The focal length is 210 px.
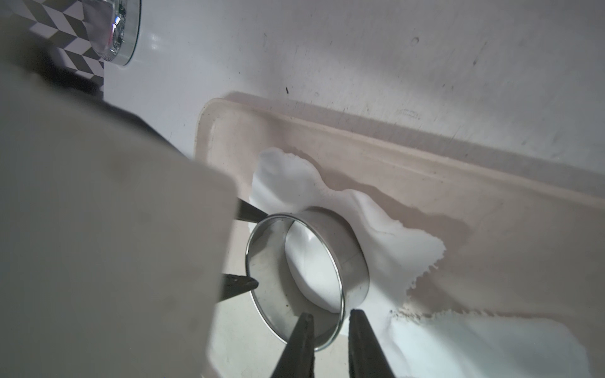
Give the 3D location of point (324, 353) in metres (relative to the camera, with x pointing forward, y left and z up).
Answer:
(0.162, -0.010, -0.113)

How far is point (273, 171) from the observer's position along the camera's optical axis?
6.51 inches

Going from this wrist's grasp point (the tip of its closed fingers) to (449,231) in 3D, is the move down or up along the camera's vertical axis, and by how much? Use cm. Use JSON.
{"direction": "up", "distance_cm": 3.4}

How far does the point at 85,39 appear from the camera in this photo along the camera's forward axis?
1.246ft

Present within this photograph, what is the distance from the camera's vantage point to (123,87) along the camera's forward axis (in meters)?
0.351

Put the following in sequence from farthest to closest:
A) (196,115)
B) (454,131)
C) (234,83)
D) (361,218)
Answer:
(196,115) → (234,83) → (361,218) → (454,131)

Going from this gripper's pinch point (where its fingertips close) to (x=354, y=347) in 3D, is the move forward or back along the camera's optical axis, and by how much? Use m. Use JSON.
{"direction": "back", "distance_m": 0.025}

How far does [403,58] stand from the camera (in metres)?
0.114

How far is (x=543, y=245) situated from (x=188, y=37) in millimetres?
324

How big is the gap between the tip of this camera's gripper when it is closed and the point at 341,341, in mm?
64

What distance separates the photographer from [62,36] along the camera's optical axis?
366 mm

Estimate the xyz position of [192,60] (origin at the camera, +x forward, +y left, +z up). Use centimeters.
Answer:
(22.7, 12.7, 13.6)

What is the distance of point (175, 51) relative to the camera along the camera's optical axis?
0.808 feet

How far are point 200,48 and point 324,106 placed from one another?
167 millimetres

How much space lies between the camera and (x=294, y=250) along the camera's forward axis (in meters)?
0.158

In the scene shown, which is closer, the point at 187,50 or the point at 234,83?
the point at 234,83

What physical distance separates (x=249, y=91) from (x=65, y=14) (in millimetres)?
444

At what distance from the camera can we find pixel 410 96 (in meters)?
0.114

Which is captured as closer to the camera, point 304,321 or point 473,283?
point 304,321

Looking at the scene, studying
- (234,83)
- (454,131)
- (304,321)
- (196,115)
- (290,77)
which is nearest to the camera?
(304,321)

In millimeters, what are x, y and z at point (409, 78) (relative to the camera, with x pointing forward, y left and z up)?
(113, -53, 58)

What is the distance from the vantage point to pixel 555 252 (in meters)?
0.089

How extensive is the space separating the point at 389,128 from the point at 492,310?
0.100 meters

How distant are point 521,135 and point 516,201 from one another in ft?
0.088

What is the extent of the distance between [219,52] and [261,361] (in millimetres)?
271

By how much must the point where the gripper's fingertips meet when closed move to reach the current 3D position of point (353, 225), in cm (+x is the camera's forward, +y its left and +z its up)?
(4.0, -2.2, 3.3)
